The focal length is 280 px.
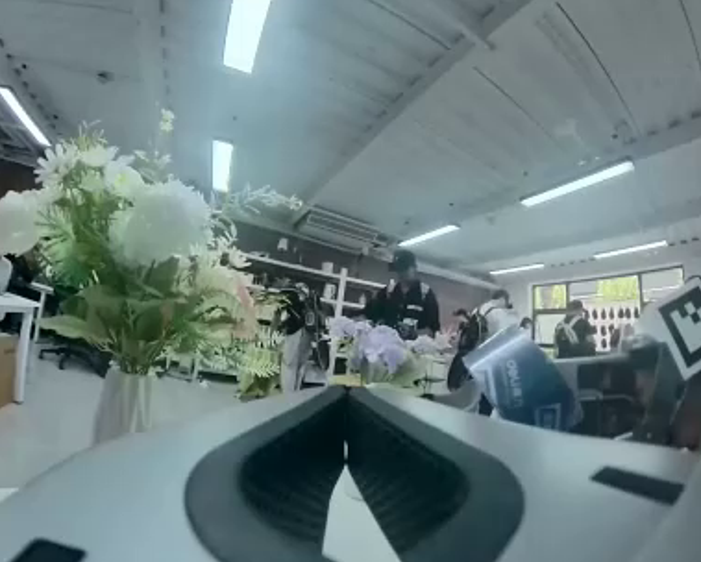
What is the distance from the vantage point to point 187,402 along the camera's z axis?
8.439 feet

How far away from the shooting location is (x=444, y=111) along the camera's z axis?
2.09 meters

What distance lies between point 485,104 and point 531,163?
1.06 meters

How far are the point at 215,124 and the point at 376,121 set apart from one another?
1.71m

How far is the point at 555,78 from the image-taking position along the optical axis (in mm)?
1490

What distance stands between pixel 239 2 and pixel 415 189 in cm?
292.2

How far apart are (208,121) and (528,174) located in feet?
11.78

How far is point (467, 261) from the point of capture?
5111mm

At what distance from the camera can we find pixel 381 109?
2.18m

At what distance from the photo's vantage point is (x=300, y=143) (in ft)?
9.12

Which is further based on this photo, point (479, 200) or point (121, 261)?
point (479, 200)

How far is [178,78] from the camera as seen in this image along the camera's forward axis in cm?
186.5

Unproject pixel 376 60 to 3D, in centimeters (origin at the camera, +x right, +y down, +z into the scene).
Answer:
(20.0, -159.8, 167.0)

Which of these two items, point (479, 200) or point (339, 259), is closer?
point (479, 200)

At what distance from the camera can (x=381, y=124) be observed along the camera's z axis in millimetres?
2226

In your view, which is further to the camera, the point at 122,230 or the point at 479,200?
the point at 479,200

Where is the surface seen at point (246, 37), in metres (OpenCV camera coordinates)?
(-0.572, -1.341, 1.161)

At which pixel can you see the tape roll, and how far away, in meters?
(522, 379), 0.166 meters
